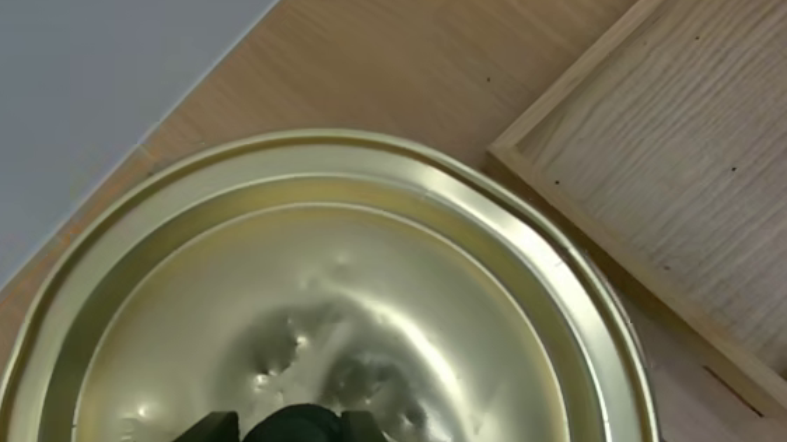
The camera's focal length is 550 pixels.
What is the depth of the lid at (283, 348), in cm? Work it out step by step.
Actual span ≈ 15.7 cm
Edge pixels: (32, 310), (652, 406)
Apparent span = √((652 - 32)² + (406 - 310)²) = 627 px
Distance from the camera = focal length × actual span / apparent span = 550 × 15.7 / 627 = 13.8 cm
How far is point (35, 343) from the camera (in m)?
0.145
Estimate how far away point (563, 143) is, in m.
0.247
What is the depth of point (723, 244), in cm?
22.9
